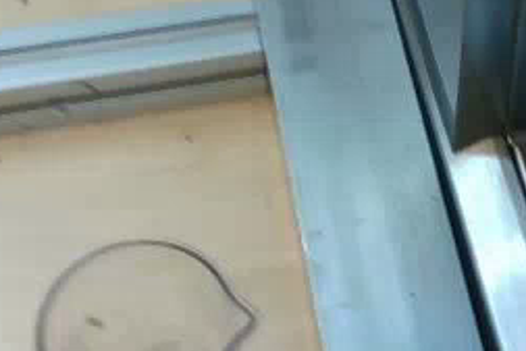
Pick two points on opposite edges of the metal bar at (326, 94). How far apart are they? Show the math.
Physical span ≈ 5.0 cm
Opposite edges: (276, 105), (410, 77)
Apparent span = √((410 − 276)² + (105 − 77)²) = 137 px
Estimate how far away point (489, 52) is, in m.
0.41
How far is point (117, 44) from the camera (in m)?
0.50
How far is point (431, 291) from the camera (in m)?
0.42
